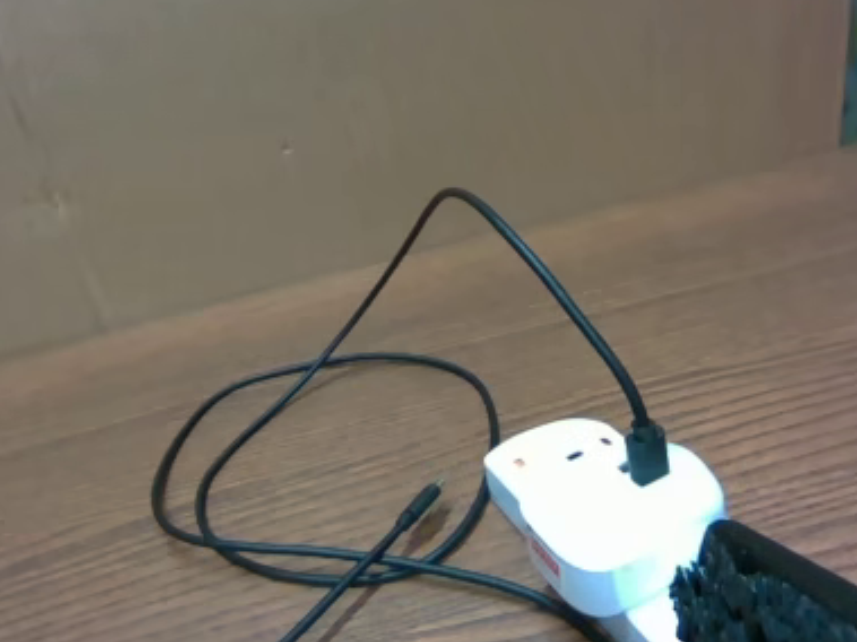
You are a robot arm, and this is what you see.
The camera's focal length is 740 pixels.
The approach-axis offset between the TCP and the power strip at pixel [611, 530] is 125 millimeters.
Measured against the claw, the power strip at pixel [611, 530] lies right.
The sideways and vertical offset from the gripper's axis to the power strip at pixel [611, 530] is 93 millimeters to the right and 112 millimeters down.
